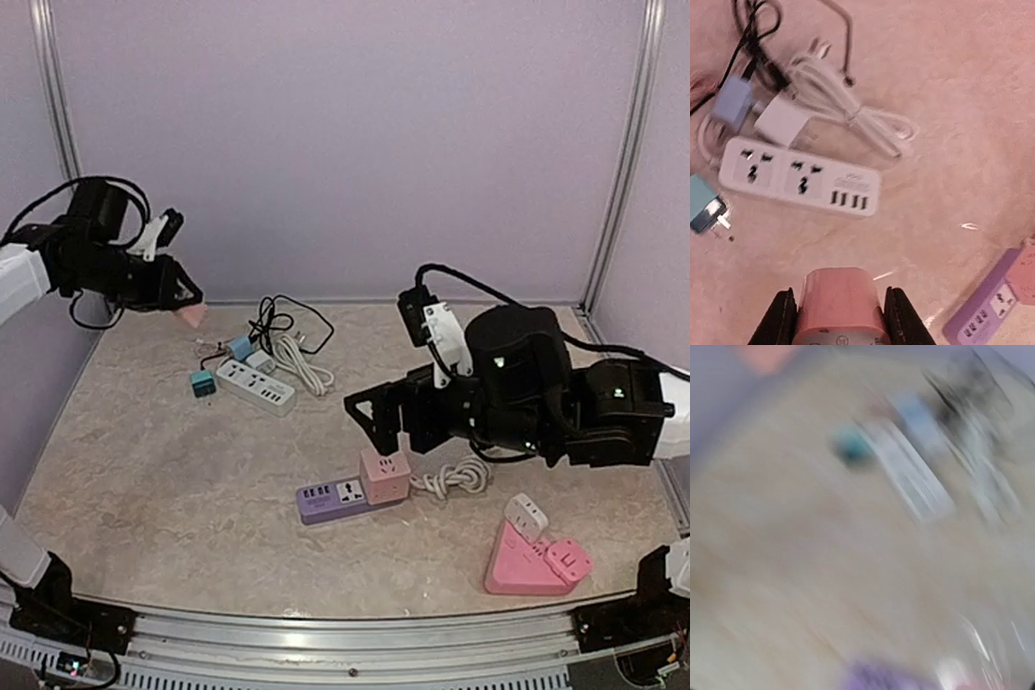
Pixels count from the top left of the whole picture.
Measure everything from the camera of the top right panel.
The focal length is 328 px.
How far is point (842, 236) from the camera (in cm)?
35.8
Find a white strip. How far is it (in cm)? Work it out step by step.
Location: (800, 178)
Opposite edges: (721, 159), (878, 196)
Apparent size = √((878 − 721)² + (196 − 159)²) = 161 px
Actual size ≈ 17.0 cm
Distance = focal length × actual size / apparent size = 328 × 17.0 / 161 = 34.6 cm
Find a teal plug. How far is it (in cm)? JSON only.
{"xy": [697, 204], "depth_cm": 29.5}
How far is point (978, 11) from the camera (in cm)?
58.2
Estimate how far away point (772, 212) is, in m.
0.343
